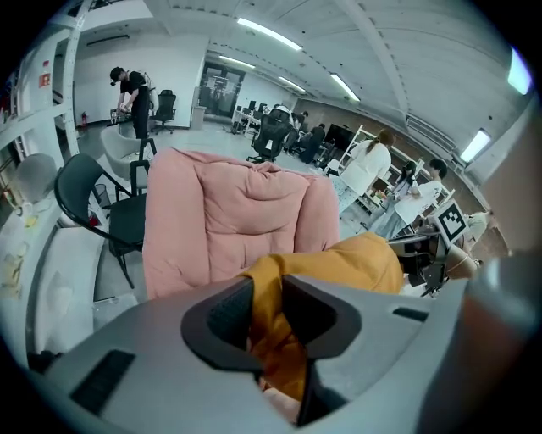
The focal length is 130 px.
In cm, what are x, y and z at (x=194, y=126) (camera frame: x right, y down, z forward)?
(-230.5, -270.1, 308.5)

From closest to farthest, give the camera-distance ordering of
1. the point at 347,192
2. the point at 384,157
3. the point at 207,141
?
1. the point at 384,157
2. the point at 347,192
3. the point at 207,141

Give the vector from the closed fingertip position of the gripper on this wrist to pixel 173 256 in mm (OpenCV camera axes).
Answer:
(-227, 38, 132)

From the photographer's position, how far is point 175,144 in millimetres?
2158

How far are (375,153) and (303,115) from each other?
135.55 inches

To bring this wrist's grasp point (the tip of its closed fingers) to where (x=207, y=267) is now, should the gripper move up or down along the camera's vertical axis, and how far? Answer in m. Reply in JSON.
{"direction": "down", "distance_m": 0.107}

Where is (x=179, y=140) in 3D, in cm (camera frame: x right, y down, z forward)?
(-211.4, -175.0, 234.3)

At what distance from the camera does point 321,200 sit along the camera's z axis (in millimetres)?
492

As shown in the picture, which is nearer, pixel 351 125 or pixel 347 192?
pixel 347 192

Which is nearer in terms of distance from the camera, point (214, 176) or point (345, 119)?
point (214, 176)

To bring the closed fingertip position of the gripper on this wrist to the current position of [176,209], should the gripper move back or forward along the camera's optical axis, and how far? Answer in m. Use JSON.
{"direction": "forward", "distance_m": 0.147}

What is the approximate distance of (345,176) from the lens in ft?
5.156

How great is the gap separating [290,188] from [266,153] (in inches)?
76.49

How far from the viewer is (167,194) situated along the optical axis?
0.240m

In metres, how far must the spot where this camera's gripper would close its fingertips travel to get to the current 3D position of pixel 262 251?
0.388

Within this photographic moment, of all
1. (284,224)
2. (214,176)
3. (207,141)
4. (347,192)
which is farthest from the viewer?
(207,141)

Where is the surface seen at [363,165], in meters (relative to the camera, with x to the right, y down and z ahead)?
(1.174, -0.632, 1.349)

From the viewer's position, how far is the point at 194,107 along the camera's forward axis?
2.662m

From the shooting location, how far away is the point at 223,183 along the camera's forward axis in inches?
12.94

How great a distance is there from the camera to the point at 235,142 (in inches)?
126.19

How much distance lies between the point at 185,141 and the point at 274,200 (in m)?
3.213

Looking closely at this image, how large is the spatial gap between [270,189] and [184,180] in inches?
9.56

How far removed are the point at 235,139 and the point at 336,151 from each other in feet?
11.073

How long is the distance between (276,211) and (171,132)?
3.877 meters

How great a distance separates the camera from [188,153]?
28.4 cm

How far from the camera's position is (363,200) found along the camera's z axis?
10.732 feet

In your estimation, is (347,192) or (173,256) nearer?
(173,256)
